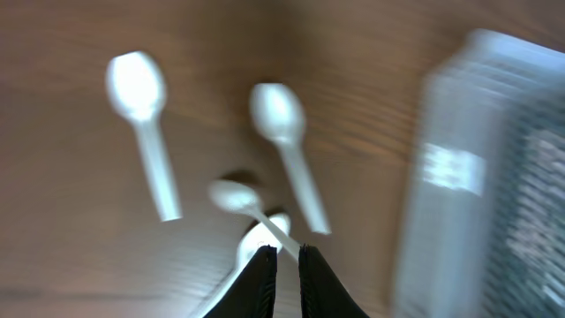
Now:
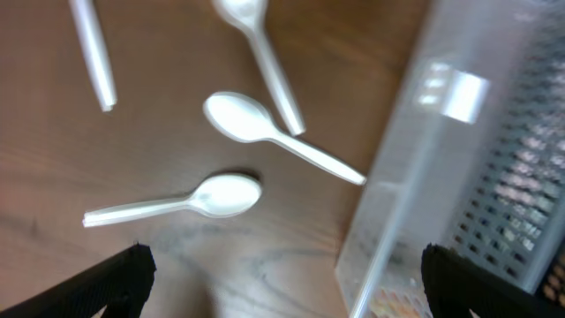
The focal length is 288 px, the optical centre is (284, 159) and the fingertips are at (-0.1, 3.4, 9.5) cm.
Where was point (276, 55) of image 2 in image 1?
[308, 166]
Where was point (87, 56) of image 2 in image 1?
[150, 178]
